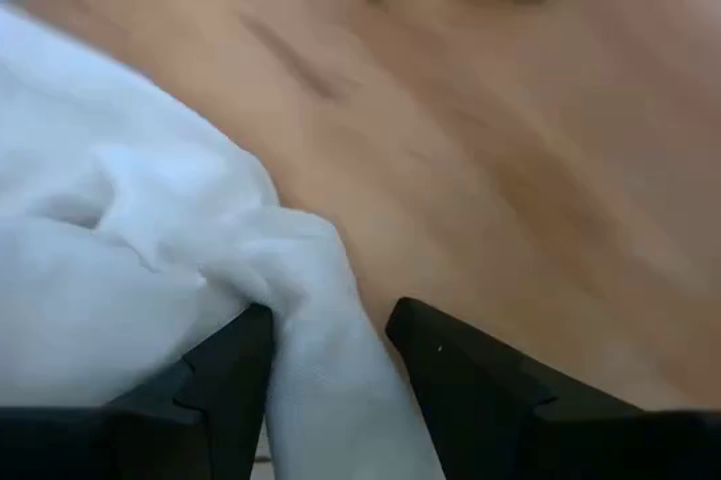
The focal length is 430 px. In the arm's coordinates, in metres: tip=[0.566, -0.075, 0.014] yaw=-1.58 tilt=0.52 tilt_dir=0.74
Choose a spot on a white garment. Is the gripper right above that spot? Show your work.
White garment: at (323, 360)
Going straight down, the gripper lands at: (346, 319)
Error right in the image ≈ -0.003 m
Error up in the image ≈ -0.008 m
Image right, in the arm's axes = (cos(yaw), sin(yaw)) = (cos(-1.58), sin(-1.58)) = (-0.009, -1.000)
Image up, in the arm's axes = (-sin(yaw), cos(yaw)) = (1.000, -0.009)
Move = error right × image right + error up × image up = -0.003 × (-0.009, -1.000) + (-0.008) × (1.000, -0.009) = (-0.008, 0.003) m
New position = tip + move = (0.566, -0.075) + (-0.008, 0.003) = (0.558, -0.072) m
Length of the move = √((-0.008)² + 0.003²) = 0.009 m
Lined up (within 0.02 m)? 0.009 < 0.02, so yes
